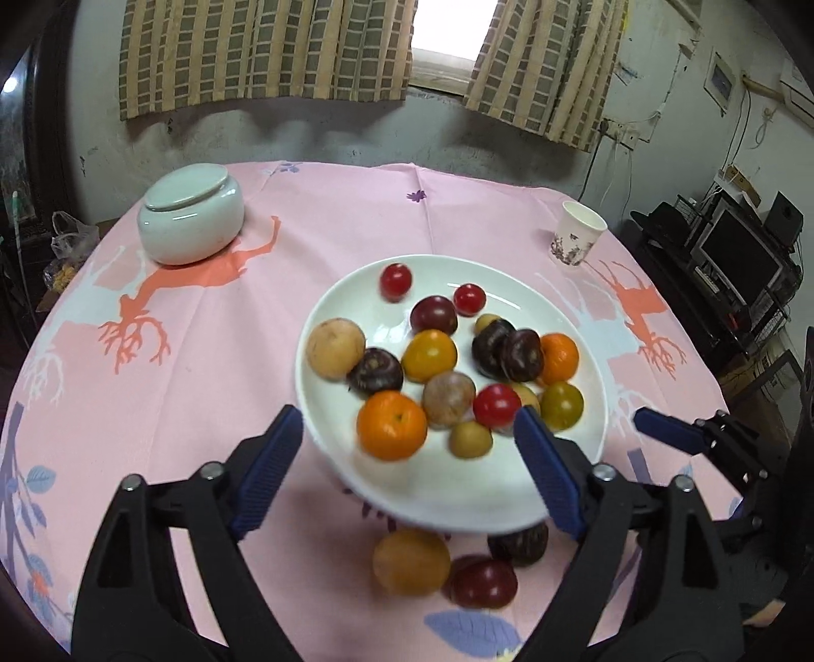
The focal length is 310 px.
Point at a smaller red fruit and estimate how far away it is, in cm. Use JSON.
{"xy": [397, 276], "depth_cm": 27.4}
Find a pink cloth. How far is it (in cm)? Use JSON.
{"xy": [187, 370], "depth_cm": 20.6}
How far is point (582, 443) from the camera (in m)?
0.208
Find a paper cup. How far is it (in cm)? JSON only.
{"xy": [580, 226], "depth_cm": 35.2}
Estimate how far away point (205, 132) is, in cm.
69.9
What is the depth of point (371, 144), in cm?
85.9
